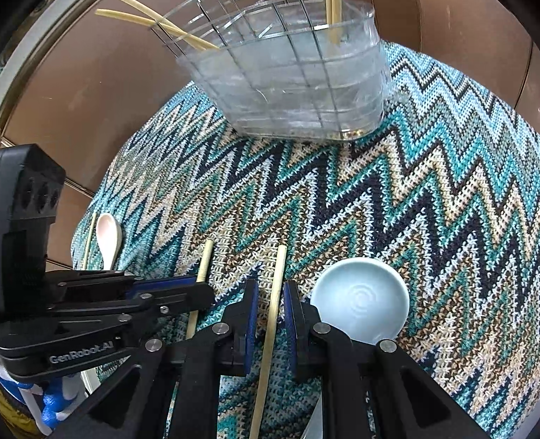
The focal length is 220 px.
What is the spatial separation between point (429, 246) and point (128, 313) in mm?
168

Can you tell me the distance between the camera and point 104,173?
0.344 meters

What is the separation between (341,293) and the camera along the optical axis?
0.099 meters

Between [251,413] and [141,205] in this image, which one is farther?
[141,205]

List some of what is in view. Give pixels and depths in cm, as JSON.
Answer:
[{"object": "light blue spoon", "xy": [361, 301], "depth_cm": 9.5}]

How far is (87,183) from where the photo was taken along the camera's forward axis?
12.85 inches

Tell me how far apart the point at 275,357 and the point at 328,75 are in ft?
0.541

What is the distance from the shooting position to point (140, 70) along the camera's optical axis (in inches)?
10.06

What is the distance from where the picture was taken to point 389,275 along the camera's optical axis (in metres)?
0.086

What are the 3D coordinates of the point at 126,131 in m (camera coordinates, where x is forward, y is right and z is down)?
(0.319, -0.269, -0.170)

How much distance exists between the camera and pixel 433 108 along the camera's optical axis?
13.3cm

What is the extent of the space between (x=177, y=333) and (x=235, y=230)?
94 millimetres

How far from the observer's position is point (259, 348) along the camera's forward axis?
0.382 feet

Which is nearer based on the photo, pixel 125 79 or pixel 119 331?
pixel 119 331

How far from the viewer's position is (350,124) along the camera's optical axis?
0.428 ft

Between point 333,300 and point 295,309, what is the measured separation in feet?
0.075

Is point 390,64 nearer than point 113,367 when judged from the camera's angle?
No

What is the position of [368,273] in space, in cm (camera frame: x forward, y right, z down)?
(9.2, 4.6, 2.5)
